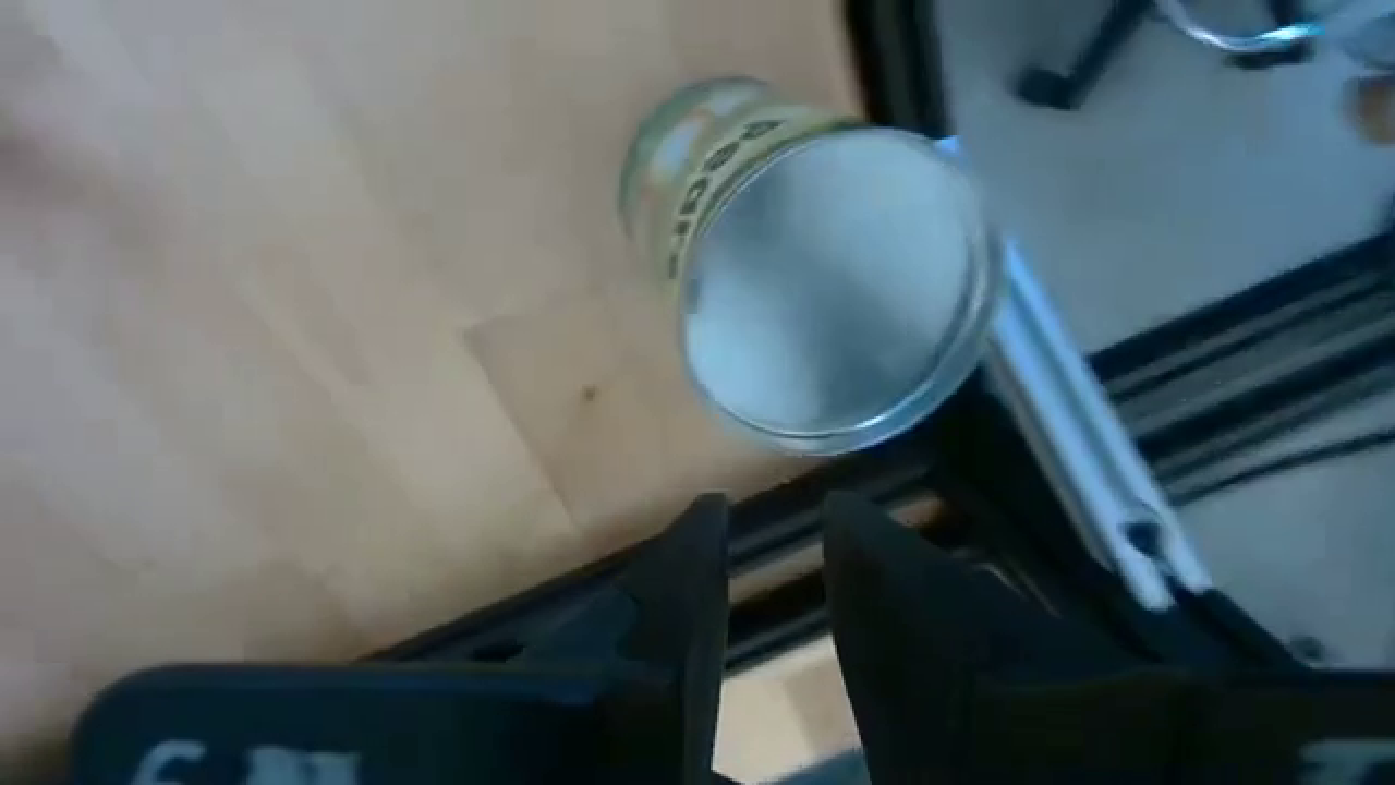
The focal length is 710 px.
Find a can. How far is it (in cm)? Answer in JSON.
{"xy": [811, 232], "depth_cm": 13.0}
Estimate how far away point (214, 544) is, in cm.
24.0
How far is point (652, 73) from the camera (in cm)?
20.0
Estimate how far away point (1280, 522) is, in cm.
35.5
